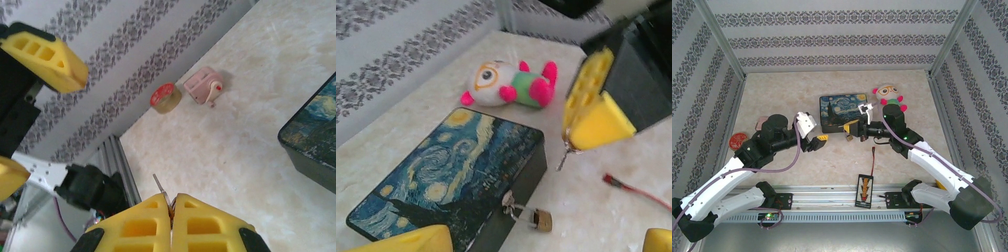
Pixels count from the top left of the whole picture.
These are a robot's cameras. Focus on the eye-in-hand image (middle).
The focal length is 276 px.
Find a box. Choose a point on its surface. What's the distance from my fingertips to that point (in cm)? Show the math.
Where the fingertips would meet: pixel (547, 240), depth ≈ 9.4 cm
Box: pixel (445, 173), depth ≈ 38.8 cm
Forward = object depth - fingertip depth = 38.8 - 9.4 = 29.4 cm
Right of the fingertips ≈ -14.2 cm
Down from the fingertips ≈ 1.2 cm
Total distance = sqrt(forward^2 + right^2 + down^2) = sqrt(29.4^2 + (-14.2)^2 + 1.2^2) = 32.7 cm
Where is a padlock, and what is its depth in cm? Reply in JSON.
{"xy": [543, 220], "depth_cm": 39.6}
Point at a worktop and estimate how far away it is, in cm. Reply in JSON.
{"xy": [640, 152], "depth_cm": 48.6}
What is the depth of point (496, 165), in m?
0.390
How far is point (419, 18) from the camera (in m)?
0.661
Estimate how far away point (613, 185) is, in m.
0.446
